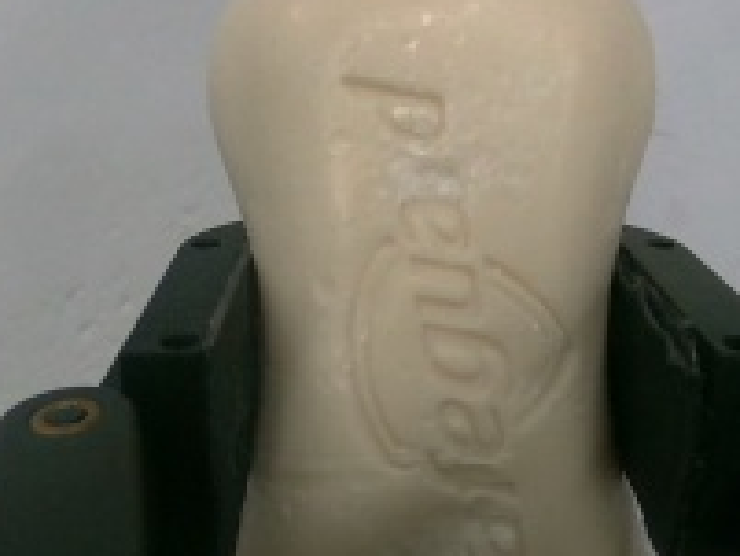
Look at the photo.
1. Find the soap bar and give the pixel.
(432, 322)
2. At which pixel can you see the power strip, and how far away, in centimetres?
not in this picture
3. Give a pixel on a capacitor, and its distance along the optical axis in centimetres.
no capacitor visible
